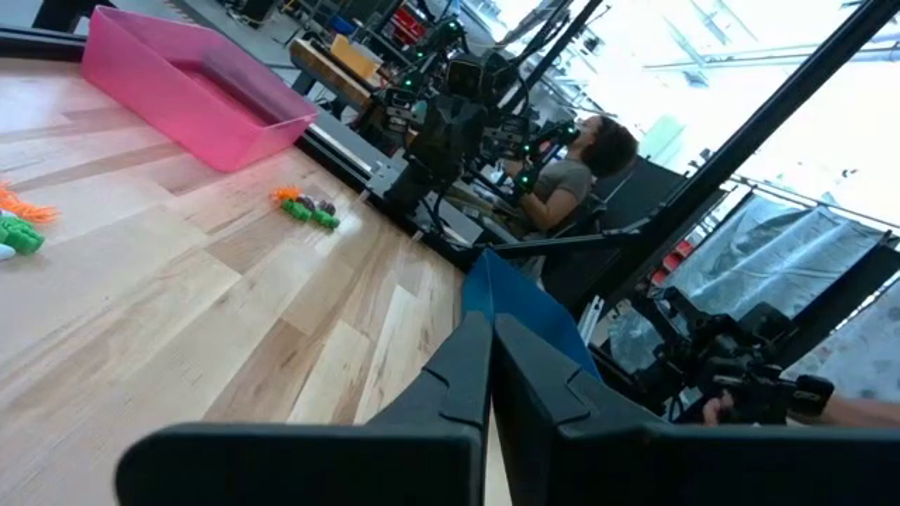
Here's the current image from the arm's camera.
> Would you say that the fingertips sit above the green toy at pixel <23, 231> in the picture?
No.
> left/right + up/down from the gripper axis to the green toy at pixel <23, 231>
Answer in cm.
It's 26.1 cm left and 2.0 cm down in the gripper's frame.
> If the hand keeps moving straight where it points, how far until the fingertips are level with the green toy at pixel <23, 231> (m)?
About 0.154 m, forward only.
